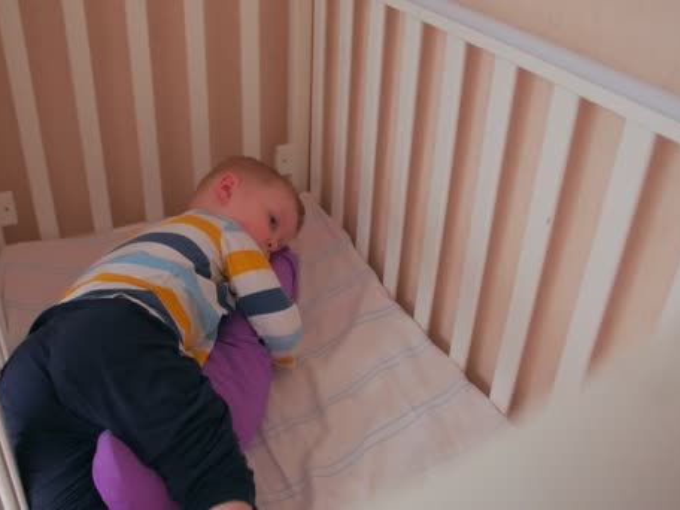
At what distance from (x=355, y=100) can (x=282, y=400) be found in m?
0.71

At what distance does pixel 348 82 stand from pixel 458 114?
416mm

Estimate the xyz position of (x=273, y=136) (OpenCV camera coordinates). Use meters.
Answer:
(-0.17, -0.31, 1.77)

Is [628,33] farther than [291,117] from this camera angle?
No

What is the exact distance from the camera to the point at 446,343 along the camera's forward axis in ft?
4.59

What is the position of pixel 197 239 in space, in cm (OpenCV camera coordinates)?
(-25, -3, 120)

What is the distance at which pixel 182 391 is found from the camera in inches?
37.0

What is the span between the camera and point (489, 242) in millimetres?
1191

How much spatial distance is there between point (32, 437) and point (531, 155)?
83cm

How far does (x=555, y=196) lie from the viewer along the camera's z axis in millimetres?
1003

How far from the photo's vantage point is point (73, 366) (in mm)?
902

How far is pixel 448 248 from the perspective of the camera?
1.33m

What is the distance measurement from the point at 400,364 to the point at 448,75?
52 centimetres

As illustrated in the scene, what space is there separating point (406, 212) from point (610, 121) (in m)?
0.55

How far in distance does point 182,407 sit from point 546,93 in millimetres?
686

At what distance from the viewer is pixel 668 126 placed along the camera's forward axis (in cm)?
78

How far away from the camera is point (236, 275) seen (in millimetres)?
1207

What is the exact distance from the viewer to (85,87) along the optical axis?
148 cm

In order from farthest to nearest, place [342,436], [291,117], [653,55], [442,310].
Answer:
[291,117] > [442,310] > [342,436] > [653,55]

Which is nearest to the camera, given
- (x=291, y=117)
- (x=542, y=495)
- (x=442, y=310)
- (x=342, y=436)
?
(x=542, y=495)

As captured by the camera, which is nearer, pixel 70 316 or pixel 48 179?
pixel 70 316

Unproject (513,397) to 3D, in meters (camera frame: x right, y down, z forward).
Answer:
(0.30, 0.25, 1.22)

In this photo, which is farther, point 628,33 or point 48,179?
point 48,179
